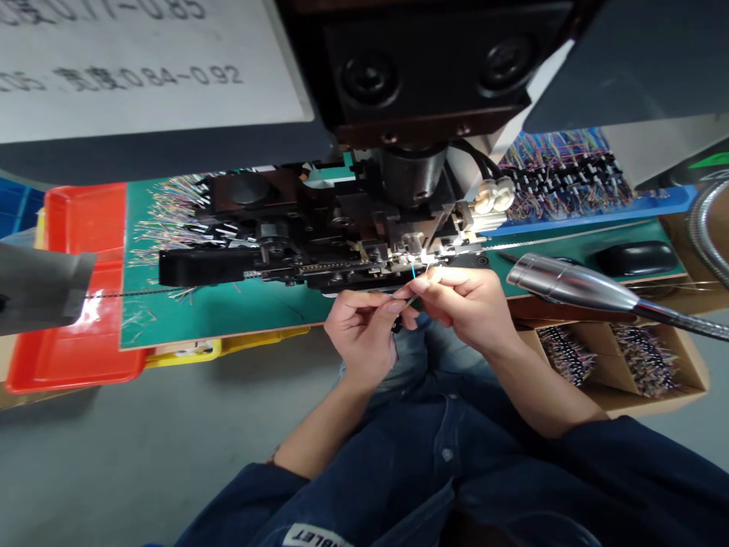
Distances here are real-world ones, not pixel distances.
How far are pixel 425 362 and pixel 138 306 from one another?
469mm

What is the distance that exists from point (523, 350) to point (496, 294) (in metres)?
0.08

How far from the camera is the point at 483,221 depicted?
0.647ft

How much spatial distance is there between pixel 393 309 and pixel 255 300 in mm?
230

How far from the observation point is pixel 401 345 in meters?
0.40

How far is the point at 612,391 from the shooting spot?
77.6cm

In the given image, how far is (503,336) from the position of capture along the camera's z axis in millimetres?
197

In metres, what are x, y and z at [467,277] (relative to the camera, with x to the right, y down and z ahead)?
(0.095, 0.005, 0.208)

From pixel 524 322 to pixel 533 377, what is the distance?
0.67 metres

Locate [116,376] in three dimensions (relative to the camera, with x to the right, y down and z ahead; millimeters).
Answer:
(-486, 273, 533)

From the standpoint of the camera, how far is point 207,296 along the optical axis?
374mm

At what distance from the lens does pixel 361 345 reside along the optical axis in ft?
0.77

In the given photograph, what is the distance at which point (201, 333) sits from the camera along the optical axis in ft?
1.19

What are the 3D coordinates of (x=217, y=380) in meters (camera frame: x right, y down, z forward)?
(-0.649, 0.638, 1.150)

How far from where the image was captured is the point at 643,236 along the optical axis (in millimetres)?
309

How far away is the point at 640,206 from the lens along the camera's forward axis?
0.31 m
